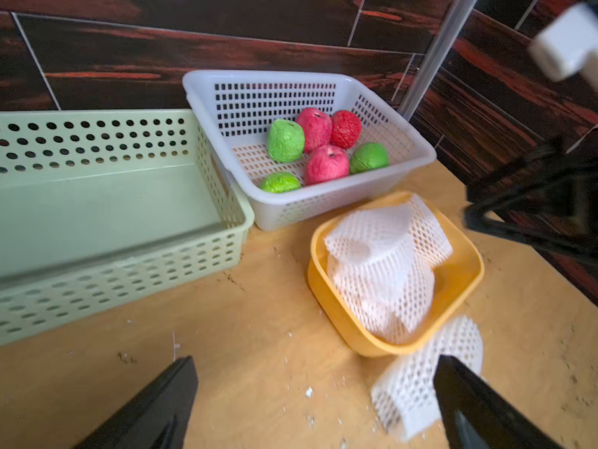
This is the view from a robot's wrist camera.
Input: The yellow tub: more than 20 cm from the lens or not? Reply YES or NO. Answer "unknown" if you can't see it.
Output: YES.
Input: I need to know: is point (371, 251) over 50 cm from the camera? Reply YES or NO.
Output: NO.
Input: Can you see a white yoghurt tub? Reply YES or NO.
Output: NO.
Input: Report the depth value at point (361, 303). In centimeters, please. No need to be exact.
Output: 28 cm.
